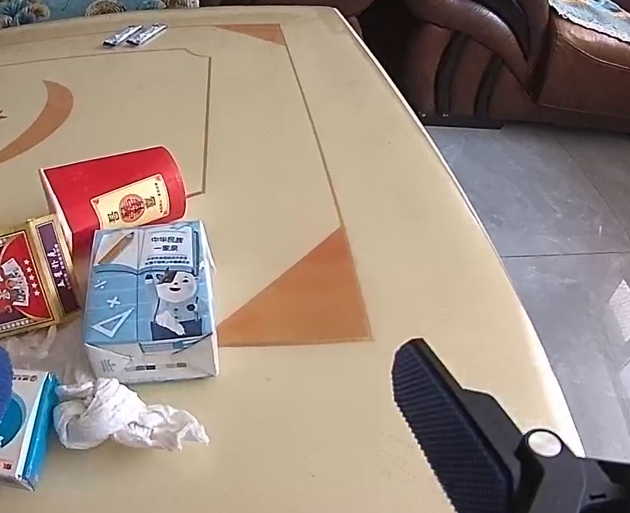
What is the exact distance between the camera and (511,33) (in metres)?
1.226

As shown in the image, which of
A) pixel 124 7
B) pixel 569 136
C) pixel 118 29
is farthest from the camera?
pixel 569 136

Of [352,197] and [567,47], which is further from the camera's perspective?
[567,47]

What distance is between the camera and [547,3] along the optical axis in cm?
115.6

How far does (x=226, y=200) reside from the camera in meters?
0.355

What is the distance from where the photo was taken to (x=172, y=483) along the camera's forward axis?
0.202 meters

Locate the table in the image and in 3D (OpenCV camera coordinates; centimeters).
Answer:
(284, 120), at (-2.8, -13.1, 44.9)

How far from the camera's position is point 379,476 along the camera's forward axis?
8.62 inches

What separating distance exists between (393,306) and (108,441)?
0.183 meters

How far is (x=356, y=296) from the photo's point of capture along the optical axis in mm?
302

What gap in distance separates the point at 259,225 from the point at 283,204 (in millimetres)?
31

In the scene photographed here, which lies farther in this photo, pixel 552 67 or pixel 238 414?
pixel 552 67

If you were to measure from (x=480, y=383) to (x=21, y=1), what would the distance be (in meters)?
1.329

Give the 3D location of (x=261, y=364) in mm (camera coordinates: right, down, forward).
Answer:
(-28, 60, 258)

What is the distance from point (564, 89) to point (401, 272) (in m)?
1.354

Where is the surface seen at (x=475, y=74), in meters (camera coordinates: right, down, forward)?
(0.508, -0.523, 1.312)

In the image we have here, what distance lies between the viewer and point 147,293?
226mm

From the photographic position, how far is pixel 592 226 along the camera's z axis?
45.66 inches
